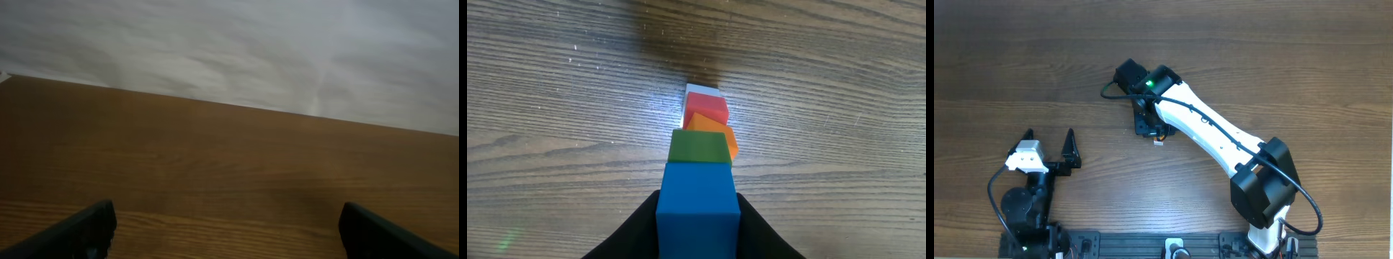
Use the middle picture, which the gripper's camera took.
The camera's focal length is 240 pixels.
**What three-part shift, in the hand's frame, reaches the blue cube at (696, 190)? In cm, please. Round it.**
right by 0 cm, up by 2 cm and back by 1 cm

